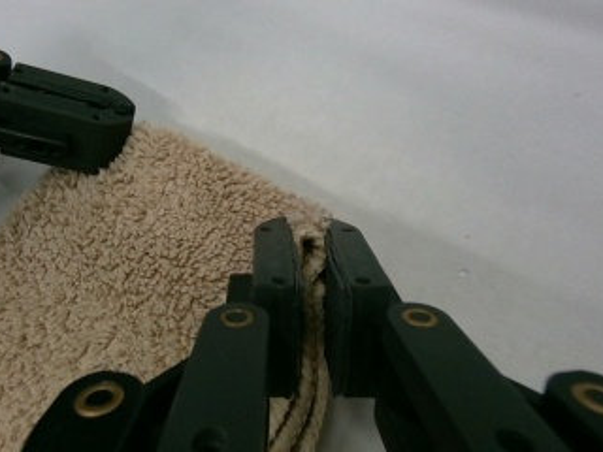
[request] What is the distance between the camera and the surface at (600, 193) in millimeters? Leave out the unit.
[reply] 108
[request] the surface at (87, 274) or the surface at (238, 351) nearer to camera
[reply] surface at (238, 351)
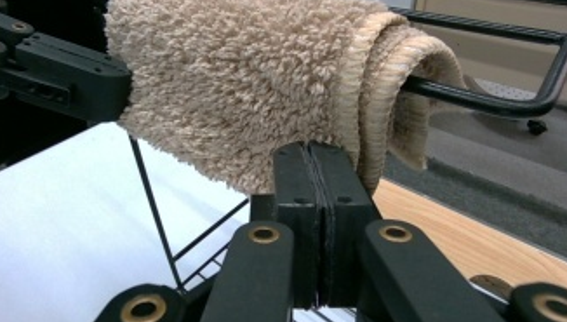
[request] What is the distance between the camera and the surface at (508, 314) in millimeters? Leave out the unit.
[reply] 56
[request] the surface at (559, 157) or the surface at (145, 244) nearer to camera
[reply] surface at (145, 244)
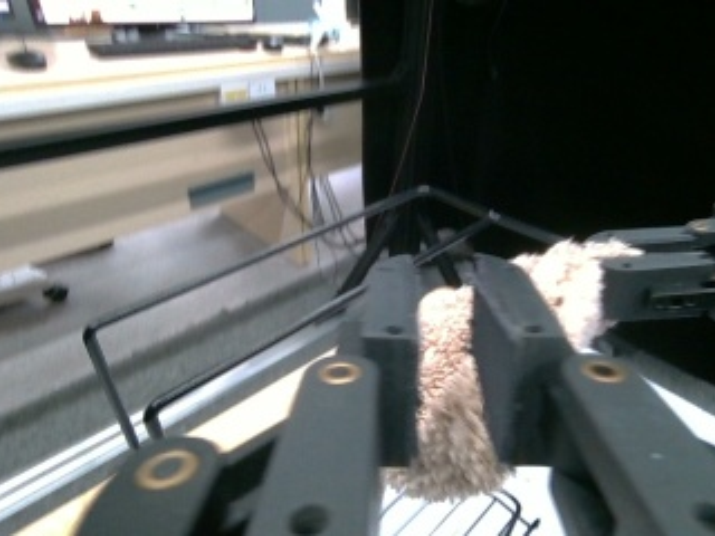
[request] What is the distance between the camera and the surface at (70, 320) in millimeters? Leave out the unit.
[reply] 1537
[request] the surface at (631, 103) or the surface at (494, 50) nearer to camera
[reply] surface at (631, 103)
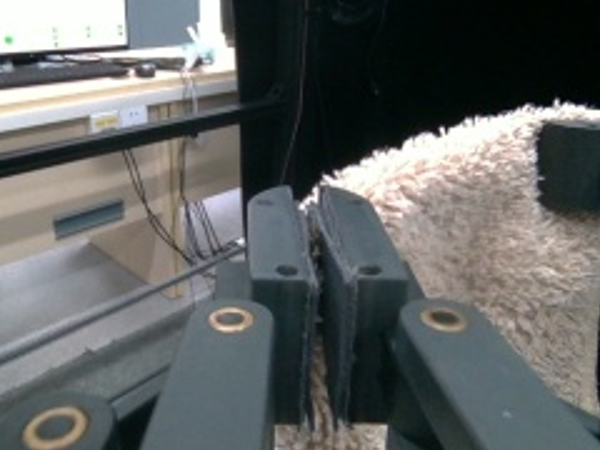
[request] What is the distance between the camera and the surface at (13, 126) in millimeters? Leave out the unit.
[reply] 1190
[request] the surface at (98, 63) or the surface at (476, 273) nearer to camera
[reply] surface at (476, 273)
